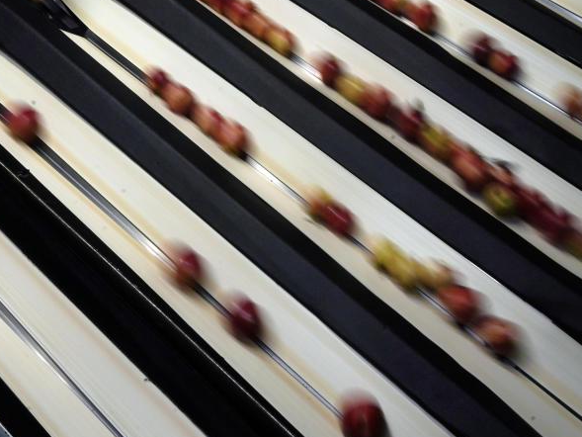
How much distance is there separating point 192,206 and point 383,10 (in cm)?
86

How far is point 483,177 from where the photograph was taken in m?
1.99

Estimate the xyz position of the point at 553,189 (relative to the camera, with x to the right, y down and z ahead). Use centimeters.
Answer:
(64, -7, 200)

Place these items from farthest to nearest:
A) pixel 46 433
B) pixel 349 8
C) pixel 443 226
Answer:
pixel 349 8 → pixel 443 226 → pixel 46 433

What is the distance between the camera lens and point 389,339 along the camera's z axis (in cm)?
172

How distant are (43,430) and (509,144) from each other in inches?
50.7

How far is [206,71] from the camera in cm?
213

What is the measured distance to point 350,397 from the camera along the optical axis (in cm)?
170

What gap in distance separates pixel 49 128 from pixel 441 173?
0.99 m

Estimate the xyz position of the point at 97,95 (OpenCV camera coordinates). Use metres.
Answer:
(-0.49, -0.31, 2.00)

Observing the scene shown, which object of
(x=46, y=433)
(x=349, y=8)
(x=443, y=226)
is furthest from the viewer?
(x=349, y=8)

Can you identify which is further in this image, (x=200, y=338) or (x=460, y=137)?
(x=460, y=137)

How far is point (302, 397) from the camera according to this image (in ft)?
5.61

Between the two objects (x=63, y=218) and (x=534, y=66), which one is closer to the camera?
(x=63, y=218)

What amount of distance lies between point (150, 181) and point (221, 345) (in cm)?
45

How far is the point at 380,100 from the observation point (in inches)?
82.6

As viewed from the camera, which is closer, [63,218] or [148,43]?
[63,218]

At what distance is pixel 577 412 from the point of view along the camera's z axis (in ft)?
5.69

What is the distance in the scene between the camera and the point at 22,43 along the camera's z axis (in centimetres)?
208

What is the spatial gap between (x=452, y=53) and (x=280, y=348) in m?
1.01

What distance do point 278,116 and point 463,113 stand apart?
1.56ft

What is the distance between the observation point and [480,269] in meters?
1.85

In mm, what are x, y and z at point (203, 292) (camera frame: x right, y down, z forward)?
(-198, 166, 1813)
